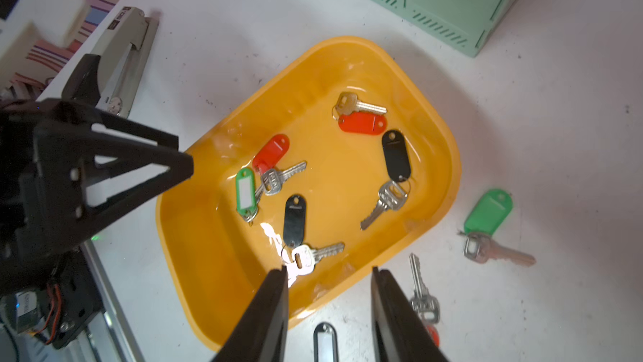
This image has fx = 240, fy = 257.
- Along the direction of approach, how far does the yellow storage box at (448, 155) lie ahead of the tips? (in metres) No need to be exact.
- Looks like 0.09 metres.
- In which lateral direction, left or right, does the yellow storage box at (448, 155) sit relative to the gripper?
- Easy: right.
